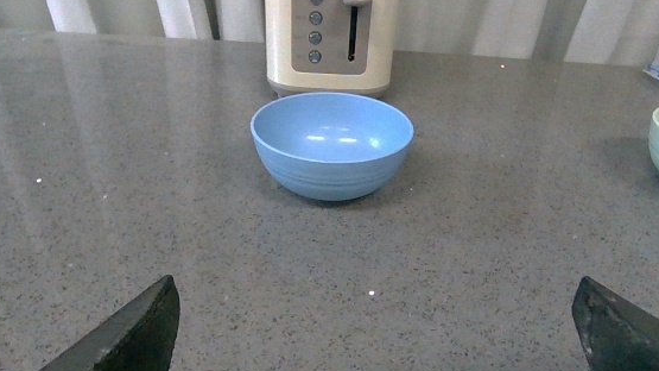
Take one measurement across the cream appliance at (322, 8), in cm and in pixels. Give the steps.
Actual size ≈ 14.4 cm
Edges: (266, 8), (397, 8)
Size in pixels = 397 - 266 = 131 px
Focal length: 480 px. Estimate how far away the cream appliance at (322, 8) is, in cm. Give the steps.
Depth = focal length * actual size / size in pixels = 480 * 14.4 / 131 = 52.8 cm
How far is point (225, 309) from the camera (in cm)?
29.3
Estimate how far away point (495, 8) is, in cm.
74.3
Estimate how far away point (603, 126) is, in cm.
56.3
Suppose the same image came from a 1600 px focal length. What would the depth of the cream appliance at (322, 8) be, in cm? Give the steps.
Depth = focal length * actual size / size in pixels = 1600 * 14.4 / 131 = 175.9 cm
